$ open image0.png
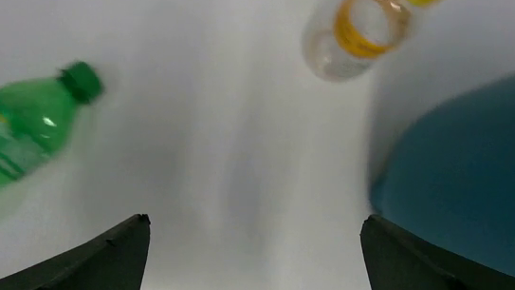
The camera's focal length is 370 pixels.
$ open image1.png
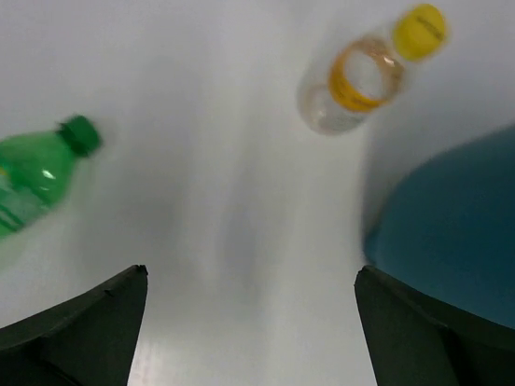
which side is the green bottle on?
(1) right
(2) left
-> 2
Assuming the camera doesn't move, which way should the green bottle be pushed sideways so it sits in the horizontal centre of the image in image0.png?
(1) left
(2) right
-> 2
